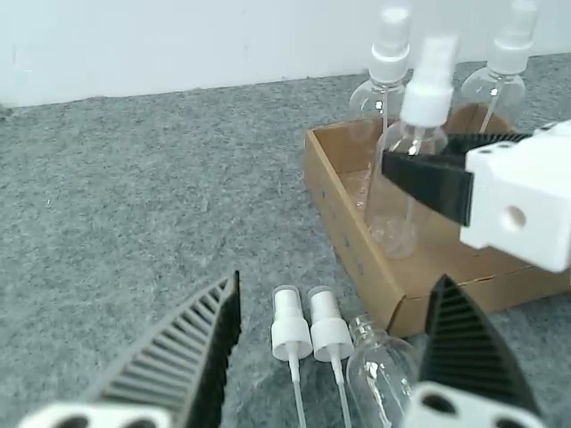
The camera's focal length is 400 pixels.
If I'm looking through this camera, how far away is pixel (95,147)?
Around 425 millimeters.
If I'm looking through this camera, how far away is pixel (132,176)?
Around 392 millimeters.
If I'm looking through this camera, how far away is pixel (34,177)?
Around 397 millimeters.
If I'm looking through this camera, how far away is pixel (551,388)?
Around 243 millimeters.
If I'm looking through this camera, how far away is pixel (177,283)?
Around 312 millimeters.
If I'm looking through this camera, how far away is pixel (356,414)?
Around 241 millimeters.
